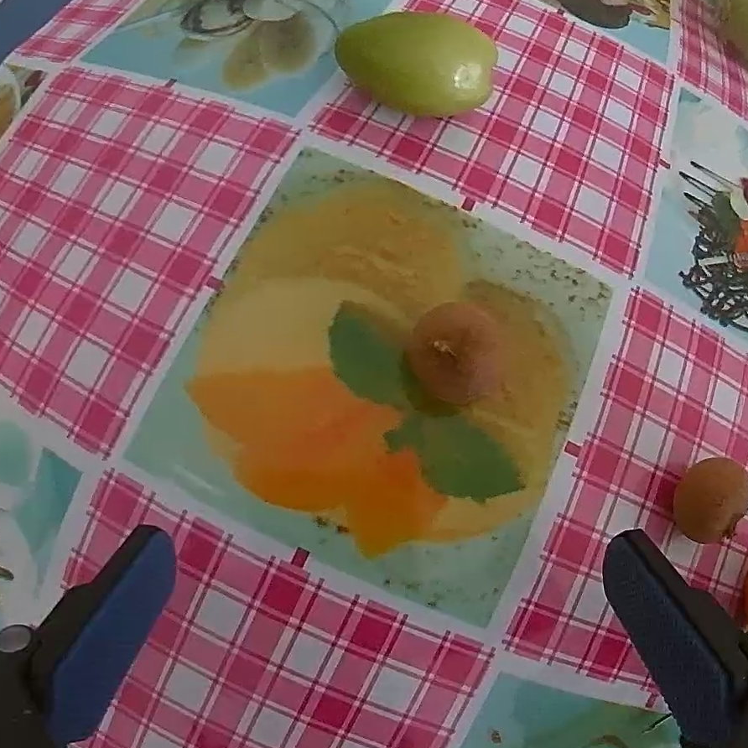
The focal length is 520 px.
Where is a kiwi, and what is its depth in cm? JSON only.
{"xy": [453, 353], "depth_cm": 12.5}
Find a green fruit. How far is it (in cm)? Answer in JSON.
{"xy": [420, 62], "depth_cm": 13.8}
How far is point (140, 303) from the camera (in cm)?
14.3
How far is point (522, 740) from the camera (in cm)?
12.2
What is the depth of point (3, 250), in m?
0.14
